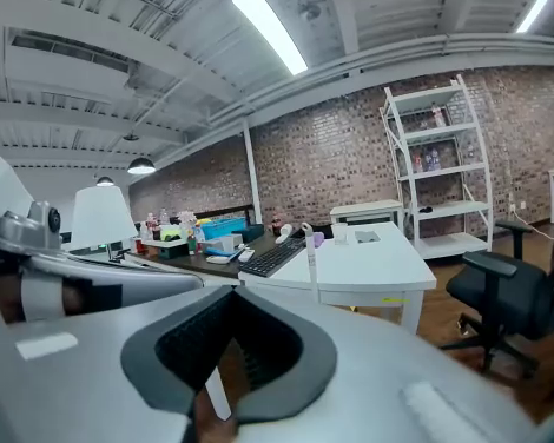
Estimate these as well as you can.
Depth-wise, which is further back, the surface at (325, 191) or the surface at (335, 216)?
The surface at (325, 191)
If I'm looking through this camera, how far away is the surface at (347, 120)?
2.31 metres
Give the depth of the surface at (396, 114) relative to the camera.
1.58 metres
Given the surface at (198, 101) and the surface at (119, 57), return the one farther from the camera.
The surface at (198, 101)
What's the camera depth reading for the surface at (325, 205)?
2.61 metres
